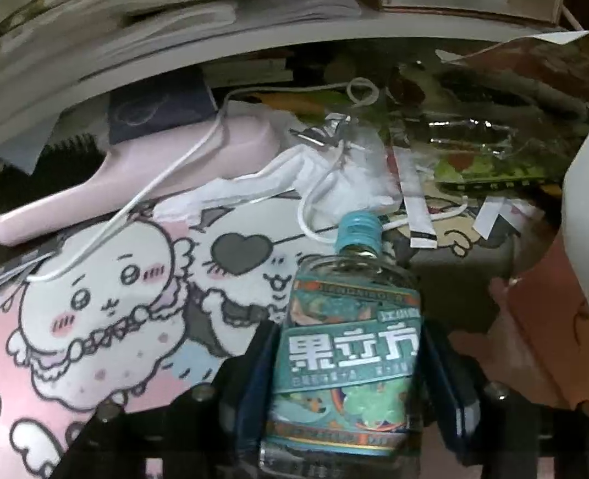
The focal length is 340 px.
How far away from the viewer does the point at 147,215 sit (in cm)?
17.7

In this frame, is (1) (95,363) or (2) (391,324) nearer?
(2) (391,324)

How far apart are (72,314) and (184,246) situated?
0.227 ft

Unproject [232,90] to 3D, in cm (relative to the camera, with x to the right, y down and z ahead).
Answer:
(-5.0, -11.1, 23.5)

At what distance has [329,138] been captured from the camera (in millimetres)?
202

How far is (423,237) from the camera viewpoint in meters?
0.166

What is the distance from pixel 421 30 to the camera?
0.560 ft

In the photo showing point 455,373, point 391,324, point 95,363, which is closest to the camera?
point 455,373

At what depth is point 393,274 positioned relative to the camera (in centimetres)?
11.2

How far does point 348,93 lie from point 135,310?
21.6 cm

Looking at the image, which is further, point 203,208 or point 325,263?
point 203,208

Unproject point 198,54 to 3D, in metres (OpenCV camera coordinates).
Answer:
(-0.058, -0.102, 0.163)

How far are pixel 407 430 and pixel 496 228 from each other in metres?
0.139

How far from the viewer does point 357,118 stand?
8.80 inches

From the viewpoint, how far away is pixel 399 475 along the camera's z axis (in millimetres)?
74

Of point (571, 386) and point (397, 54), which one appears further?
point (397, 54)

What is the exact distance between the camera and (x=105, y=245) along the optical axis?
0.164 meters

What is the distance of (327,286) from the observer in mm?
109

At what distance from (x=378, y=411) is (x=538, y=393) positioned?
87 millimetres

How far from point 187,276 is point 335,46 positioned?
232 mm

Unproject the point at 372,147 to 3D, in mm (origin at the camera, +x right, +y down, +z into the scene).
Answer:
(49, -59, 207)

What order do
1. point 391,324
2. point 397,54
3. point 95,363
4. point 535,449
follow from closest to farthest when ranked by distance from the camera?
point 535,449 → point 391,324 → point 95,363 → point 397,54
